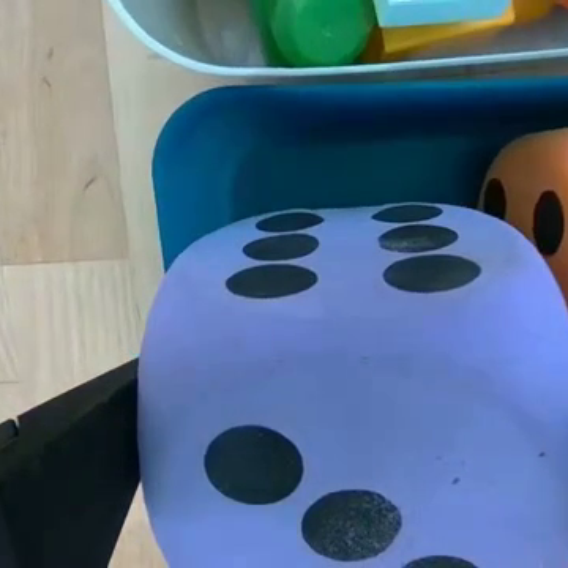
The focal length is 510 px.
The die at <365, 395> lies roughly 3.4 cm from the fingertips.
